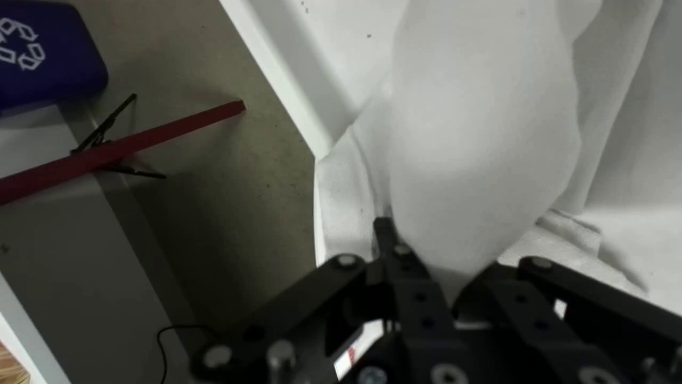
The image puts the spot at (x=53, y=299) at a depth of 1427 millimeters.
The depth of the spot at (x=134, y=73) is 1381 millimeters.
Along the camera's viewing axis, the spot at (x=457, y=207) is 120 millimeters out.
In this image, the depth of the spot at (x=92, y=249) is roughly 1542 millimeters.
